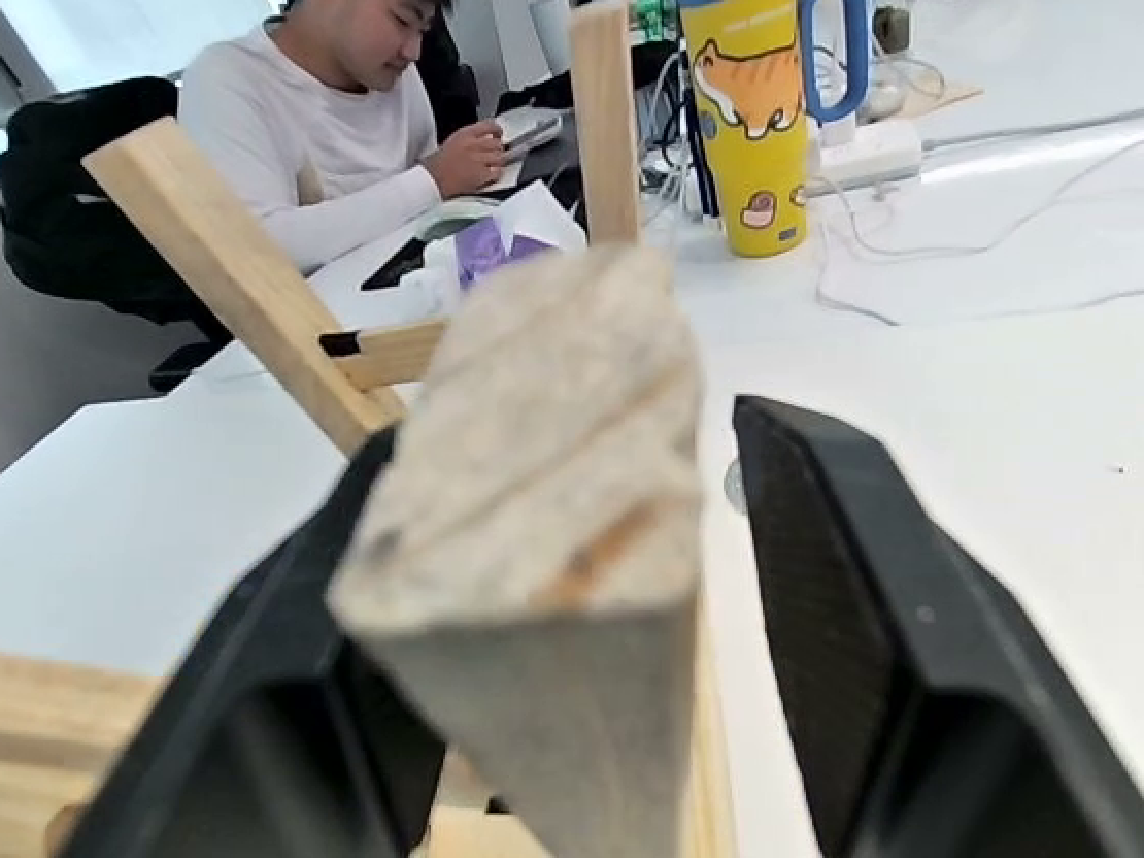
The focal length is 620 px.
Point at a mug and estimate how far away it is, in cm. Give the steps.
Pixel: (755, 97)
Edge pixels: (700, 118), (866, 89)
Size in pixels = √((866 - 700)² + (118 - 89)²) = 169 px
True size ≈ 13.4 cm
Distance = focal length × true size / size in pixels = 620 × 13.4 / 169 = 49.2 cm
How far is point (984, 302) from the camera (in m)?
0.405
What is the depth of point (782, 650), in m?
0.080
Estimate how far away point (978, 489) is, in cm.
29.5
